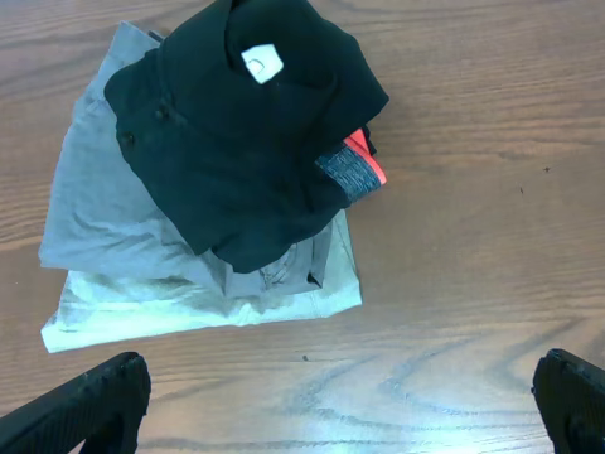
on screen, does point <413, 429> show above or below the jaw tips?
below
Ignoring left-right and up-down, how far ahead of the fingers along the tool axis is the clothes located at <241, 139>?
about 269 mm
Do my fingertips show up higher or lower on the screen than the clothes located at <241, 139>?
lower
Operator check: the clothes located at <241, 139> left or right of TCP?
left
